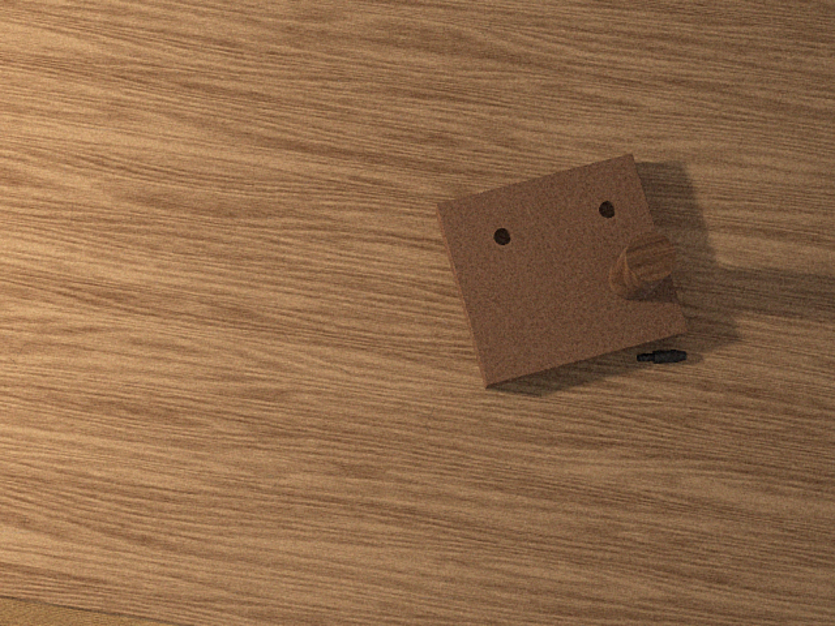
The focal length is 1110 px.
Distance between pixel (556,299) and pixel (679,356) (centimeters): 9.1
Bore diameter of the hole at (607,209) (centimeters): 1.2
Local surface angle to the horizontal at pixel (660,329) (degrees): 1
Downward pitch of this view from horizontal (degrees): 80
